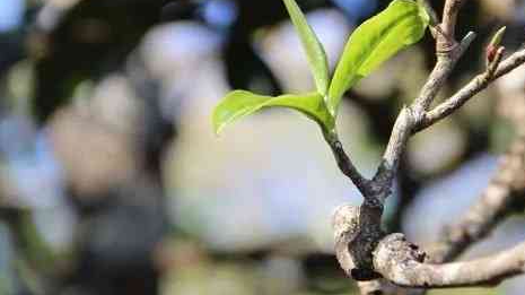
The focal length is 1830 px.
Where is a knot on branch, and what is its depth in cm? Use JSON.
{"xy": [357, 239], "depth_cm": 47.0}
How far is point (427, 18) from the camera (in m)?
0.496
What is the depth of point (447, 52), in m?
0.482
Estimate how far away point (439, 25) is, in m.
0.485
